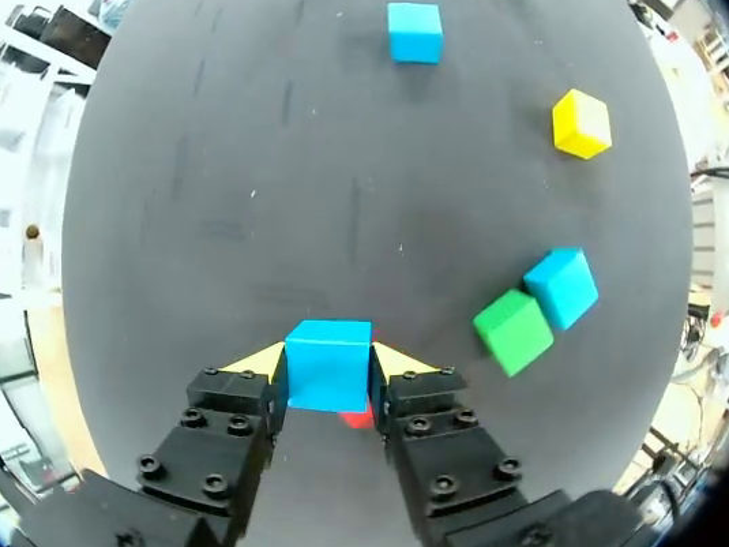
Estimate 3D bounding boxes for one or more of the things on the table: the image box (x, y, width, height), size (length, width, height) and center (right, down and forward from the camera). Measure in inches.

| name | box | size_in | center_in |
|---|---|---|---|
| green cube | [473, 289, 80, 87] | [1.5, 1.3, 1.1] | [3.1, 1.2, 5.5] |

